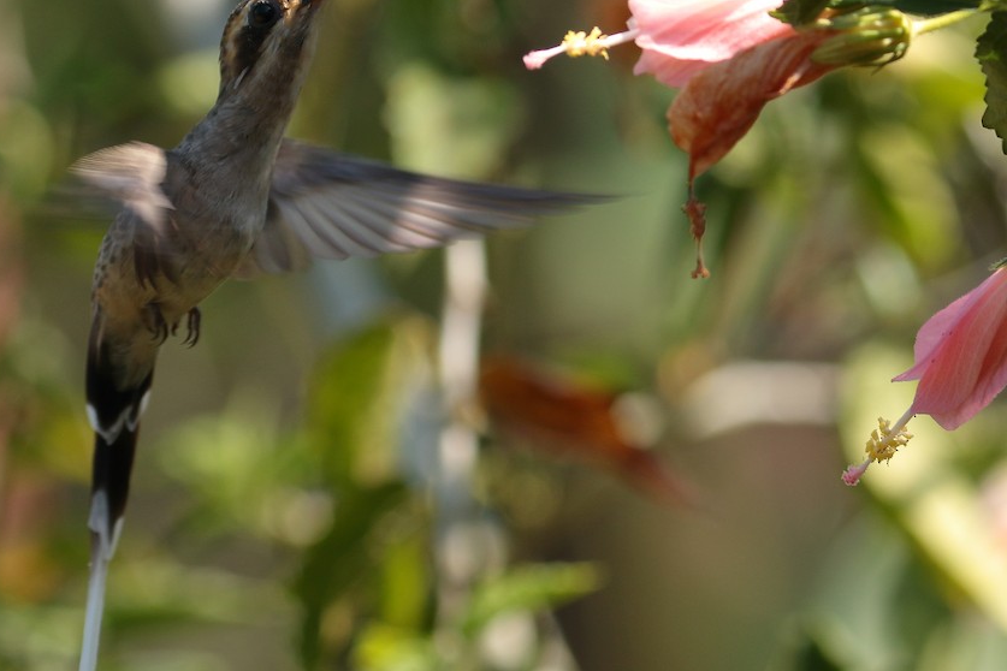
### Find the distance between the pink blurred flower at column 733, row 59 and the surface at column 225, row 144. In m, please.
0.152 m.

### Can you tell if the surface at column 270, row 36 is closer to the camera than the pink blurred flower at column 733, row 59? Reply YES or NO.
NO.

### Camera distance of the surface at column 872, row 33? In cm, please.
38.6 cm.

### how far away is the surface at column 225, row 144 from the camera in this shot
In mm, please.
518 mm.

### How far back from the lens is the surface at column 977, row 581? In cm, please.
57.6 cm.

